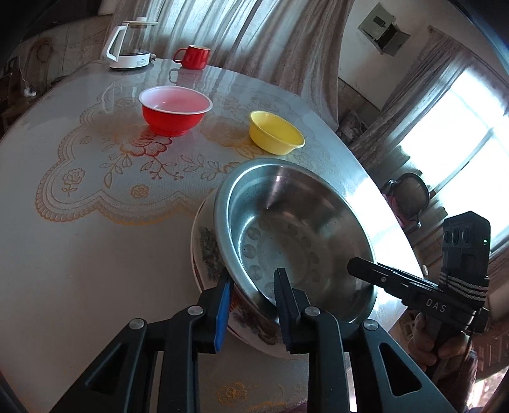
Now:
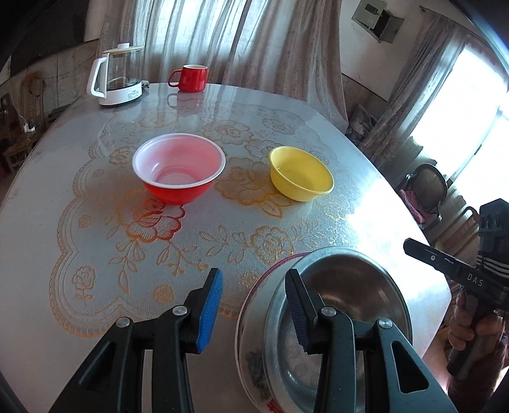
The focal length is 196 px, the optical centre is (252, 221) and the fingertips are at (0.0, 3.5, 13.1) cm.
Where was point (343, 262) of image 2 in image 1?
[302, 181]
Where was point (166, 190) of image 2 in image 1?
[160, 113]
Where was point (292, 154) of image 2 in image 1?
[271, 118]
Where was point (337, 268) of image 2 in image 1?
[295, 183]
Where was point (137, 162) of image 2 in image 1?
[142, 97]
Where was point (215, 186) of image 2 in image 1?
[201, 130]
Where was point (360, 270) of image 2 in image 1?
[318, 192]
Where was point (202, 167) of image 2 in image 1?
[192, 108]
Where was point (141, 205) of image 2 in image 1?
[136, 133]
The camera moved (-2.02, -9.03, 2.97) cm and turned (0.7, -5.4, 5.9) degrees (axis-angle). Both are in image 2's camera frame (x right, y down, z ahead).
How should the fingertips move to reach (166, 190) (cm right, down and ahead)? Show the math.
Match in image 1: (160, 113)
Lens distortion: too large to triangulate
Estimated depth ≈ 19.0 cm
Right of the camera ≈ -8.9 cm
Down from the camera ≈ -3.3 cm
From the fingertips = (right, down, depth) − fingertips = (-8.9, -3.3, 19.0) − (0.0, 3.5, 13.1) = (-8.9, -6.8, 5.9) cm
Would the fingertips close on that exact spot? no
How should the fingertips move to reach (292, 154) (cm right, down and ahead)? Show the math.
Match in image 1: (271, 118)
Lens distortion: too large to triangulate
Estimated depth ≈ 33.2 cm
Right of the camera ≈ 7.3 cm
Down from the camera ≈ -12.1 cm
From the fingertips = (right, down, depth) − fingertips = (7.3, -12.1, 33.2) − (0.0, 3.5, 13.1) = (7.3, -15.6, 20.1) cm
Would the fingertips close on that exact spot? no
